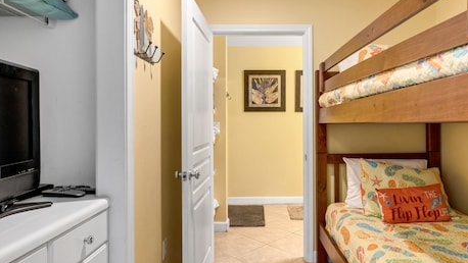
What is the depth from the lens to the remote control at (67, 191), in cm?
131.7
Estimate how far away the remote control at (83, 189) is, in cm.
140.7
